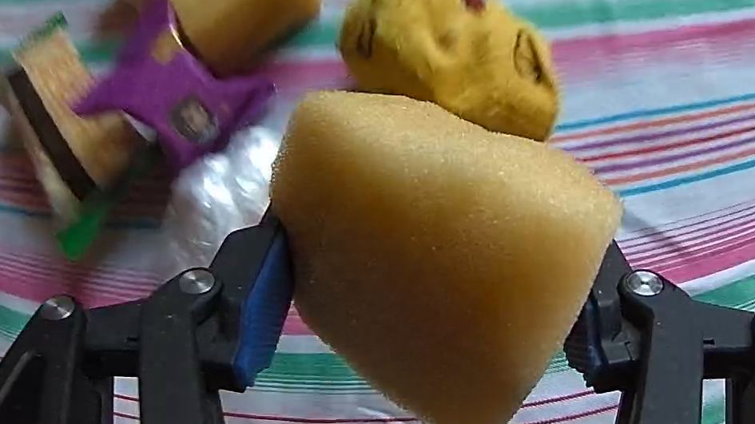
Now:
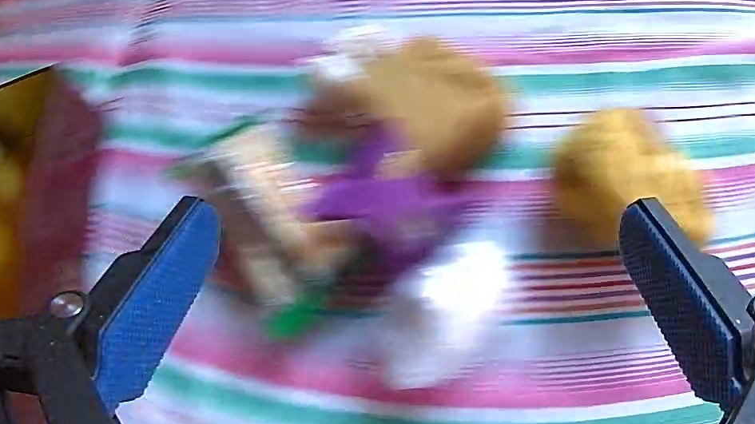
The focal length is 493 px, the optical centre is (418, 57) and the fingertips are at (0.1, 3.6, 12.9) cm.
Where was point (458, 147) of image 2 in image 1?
[254, 24]
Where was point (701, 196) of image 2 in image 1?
[550, 68]
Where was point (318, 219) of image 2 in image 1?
[91, 121]
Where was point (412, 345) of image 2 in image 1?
[190, 252]
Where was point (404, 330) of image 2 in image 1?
[183, 237]
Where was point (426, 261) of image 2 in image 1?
[213, 155]
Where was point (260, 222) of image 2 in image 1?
[42, 132]
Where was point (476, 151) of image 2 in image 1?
[279, 28]
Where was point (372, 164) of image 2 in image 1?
[144, 50]
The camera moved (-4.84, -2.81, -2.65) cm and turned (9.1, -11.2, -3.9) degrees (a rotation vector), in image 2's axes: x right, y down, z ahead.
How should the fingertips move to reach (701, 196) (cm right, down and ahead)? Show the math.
Match in image 1: (550, 68)
Lens distortion: too large to triangulate
Depth: about 17.6 cm
Right of the camera: about 11.8 cm
Down from the camera: about 5.8 cm
Offset = (right, down, depth) - fingertips = (11.8, 5.8, 17.6) - (0.1, 3.6, 12.9) = (11.7, 2.2, 4.7) cm
If I closed now, would that point be between the fingertips? no
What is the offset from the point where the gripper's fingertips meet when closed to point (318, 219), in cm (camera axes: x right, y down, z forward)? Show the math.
Match in image 1: (91, 121)
Lens distortion: too large to triangulate
Depth: about 20.5 cm
Right of the camera: about -4.4 cm
Down from the camera: about 7.1 cm
Offset = (right, down, depth) - fingertips = (-4.4, 7.1, 20.5) - (0.1, 3.6, 12.9) = (-4.5, 3.5, 7.6) cm
If I closed now, would that point be between the fingertips? no
